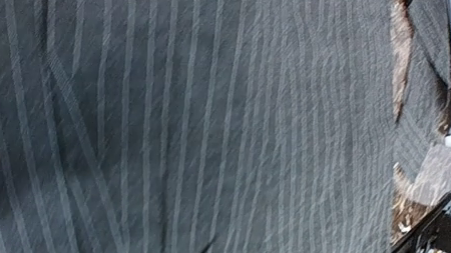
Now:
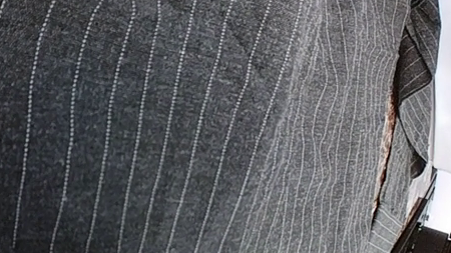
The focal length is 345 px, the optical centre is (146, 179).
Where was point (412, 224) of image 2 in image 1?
[437, 210]
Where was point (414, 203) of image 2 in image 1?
[440, 190]
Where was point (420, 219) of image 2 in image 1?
[445, 208]
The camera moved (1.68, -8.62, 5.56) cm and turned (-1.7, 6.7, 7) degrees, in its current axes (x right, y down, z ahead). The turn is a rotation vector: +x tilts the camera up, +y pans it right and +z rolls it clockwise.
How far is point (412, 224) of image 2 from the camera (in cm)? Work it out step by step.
Match in image 1: (437, 210)
Lens distortion: too large to triangulate
Depth by eye ≈ 41.3 cm
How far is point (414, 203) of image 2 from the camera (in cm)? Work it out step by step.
Match in image 1: (440, 190)
Lens distortion: too large to triangulate
Depth by eye ≈ 40.7 cm
